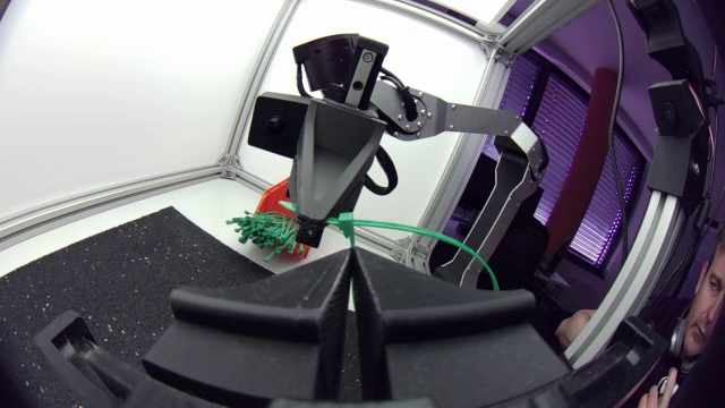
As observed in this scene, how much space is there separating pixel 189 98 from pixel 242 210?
0.352 metres

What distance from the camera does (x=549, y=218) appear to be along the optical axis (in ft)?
5.165

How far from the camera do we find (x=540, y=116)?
6.452ft

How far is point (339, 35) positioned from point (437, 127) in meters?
0.148

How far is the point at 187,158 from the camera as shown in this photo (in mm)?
660

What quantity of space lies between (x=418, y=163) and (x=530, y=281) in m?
1.059

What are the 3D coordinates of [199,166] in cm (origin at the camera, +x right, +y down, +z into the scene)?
(-49.5, -6.1, 73.3)

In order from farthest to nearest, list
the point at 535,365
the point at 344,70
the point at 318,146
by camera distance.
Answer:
1. the point at 344,70
2. the point at 318,146
3. the point at 535,365

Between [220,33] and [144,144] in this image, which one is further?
[220,33]

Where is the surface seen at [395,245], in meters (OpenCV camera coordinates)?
(0.139, 0.191, 0.788)

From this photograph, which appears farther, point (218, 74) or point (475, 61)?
point (475, 61)

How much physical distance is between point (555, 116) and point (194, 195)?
2.912 meters

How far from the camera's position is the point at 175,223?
45.5cm

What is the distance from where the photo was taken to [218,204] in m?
0.645

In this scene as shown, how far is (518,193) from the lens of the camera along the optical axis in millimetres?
356

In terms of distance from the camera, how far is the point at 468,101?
2.296 ft

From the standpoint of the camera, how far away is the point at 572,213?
4.711ft

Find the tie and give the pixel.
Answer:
[431, 236]
